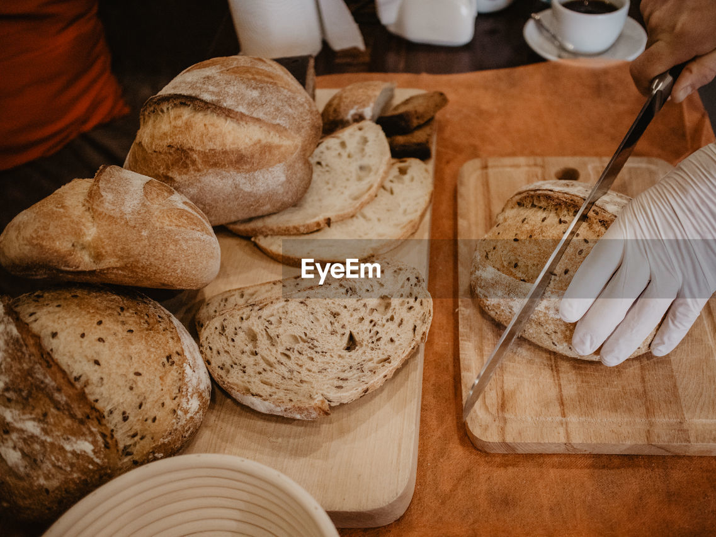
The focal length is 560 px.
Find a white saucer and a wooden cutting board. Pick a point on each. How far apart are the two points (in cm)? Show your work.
White saucer: pixel (615, 52), depth ~ 70.0 cm
Wooden cutting board: pixel (337, 440), depth ~ 40.6 cm
Gap across the image ~ 50.5 cm
Depth gap = 70.0 - 40.6 = 29.4 cm
Distance = sqrt(gap across the image**2 + depth gap**2) = sqrt(50.5**2 + 29.4**2) = 58.4 cm
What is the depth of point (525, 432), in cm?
40.7
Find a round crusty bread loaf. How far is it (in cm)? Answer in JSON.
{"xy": [125, 365], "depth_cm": 36.2}
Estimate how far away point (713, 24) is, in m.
0.455
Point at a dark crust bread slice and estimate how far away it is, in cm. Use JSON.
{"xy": [412, 112], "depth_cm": 58.2}
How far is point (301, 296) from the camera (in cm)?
45.3
